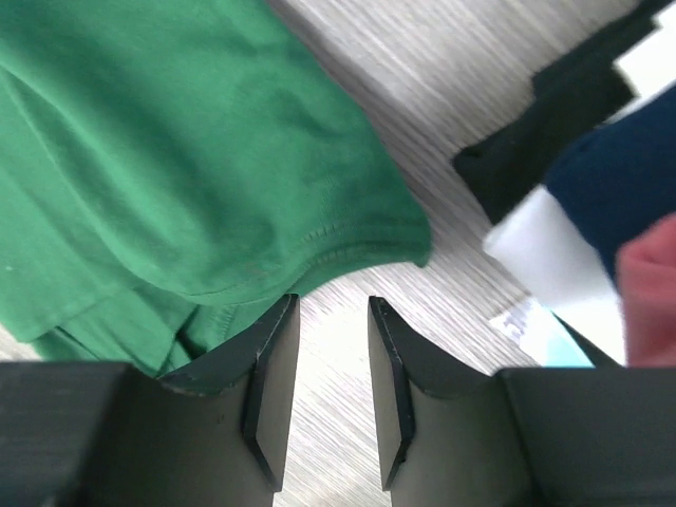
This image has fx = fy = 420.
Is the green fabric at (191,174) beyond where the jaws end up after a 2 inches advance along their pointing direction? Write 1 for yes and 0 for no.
0
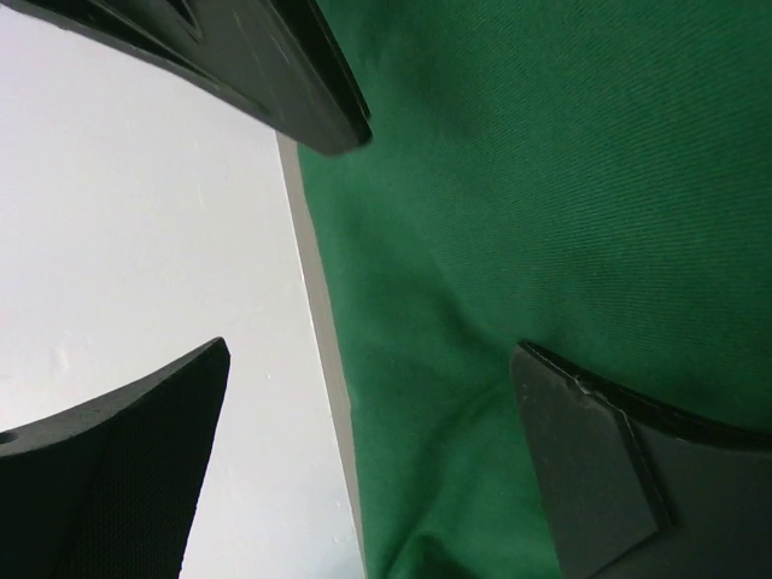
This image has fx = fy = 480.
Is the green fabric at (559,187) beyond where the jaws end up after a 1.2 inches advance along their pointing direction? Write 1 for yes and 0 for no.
0
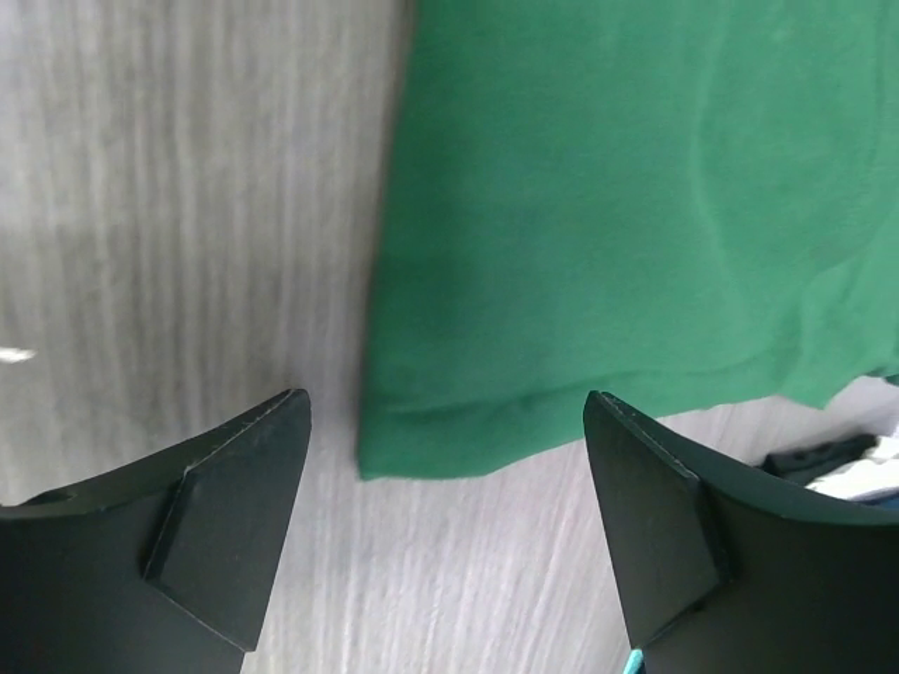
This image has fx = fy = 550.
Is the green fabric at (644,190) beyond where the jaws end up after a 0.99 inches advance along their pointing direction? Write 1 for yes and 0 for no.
1
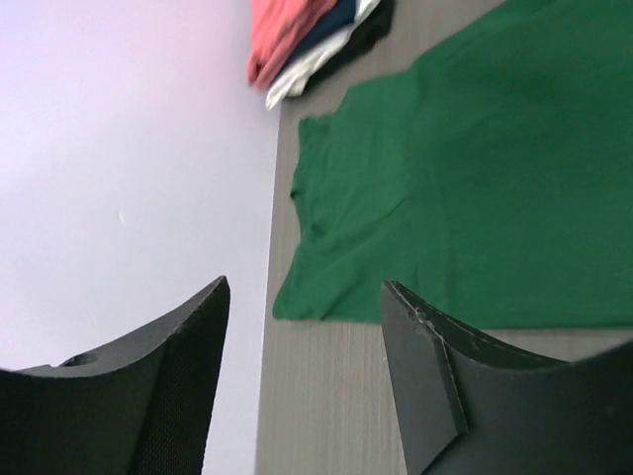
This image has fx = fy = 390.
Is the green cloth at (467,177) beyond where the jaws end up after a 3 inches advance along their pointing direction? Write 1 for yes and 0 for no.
1
